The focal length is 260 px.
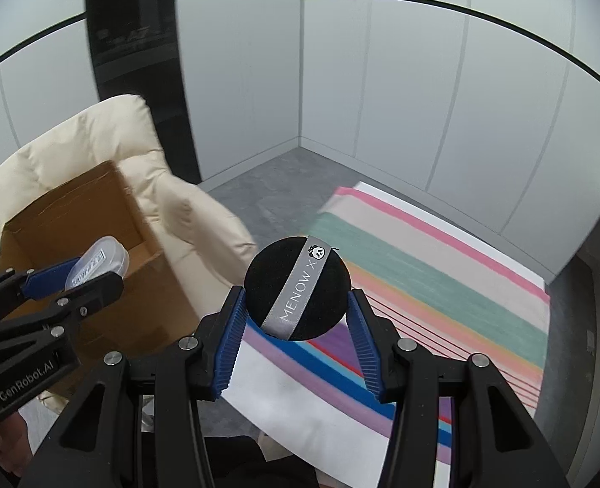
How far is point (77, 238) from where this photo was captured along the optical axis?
38.7 centimetres

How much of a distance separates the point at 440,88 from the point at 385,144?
446mm

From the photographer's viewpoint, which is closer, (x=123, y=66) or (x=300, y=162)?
(x=123, y=66)

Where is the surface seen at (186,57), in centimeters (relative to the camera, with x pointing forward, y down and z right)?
(80.0, -77.2, -47.4)

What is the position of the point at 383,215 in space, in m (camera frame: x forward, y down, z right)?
(0.539, -0.059, 0.181)

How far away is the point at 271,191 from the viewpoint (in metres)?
1.343

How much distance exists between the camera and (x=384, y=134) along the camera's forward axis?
4.002ft

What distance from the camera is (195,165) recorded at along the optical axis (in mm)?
1179

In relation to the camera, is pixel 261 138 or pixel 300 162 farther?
pixel 300 162

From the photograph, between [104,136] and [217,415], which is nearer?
[104,136]

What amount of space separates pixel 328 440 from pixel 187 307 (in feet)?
0.833

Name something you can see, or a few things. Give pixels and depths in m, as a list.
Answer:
- round black puff (297,286): 0.115 m

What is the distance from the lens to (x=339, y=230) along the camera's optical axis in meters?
0.504

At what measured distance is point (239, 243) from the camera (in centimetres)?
41.3

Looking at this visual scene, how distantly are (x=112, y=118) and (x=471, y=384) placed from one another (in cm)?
71.6

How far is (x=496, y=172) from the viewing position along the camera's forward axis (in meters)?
0.896

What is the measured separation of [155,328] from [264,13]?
1380 mm

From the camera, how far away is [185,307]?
1.021 ft
